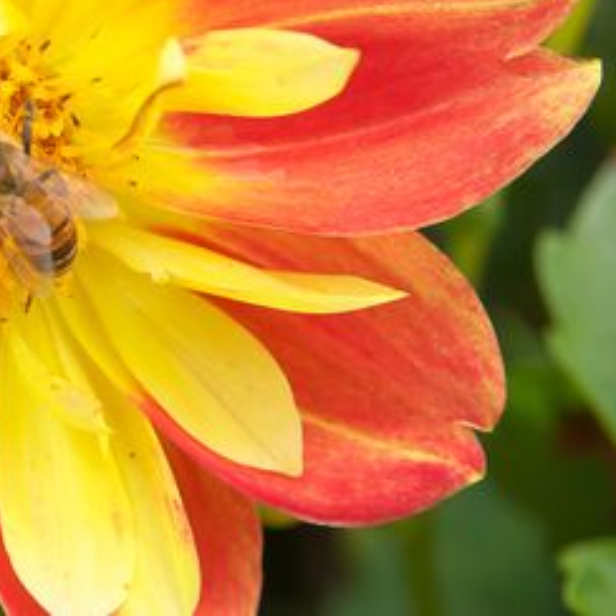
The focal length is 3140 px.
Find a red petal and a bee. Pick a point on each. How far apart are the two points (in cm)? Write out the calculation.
Red petal: pixel (405, 82), depth ≈ 22.9 cm
Bee: pixel (21, 200), depth ≈ 23.9 cm
Offset in the image plane ≈ 2.9 cm
Depth offset = 23.9 − 22.9 = 1.0 cm
Total distance = √(offset in the image plane² + depth offset²) = √(2.9² + 1.0²) = 3.1 cm
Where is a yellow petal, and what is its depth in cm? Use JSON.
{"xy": [236, 273], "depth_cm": 22.8}
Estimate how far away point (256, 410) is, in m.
0.229
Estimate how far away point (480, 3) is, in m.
0.225
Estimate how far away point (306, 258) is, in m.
0.234
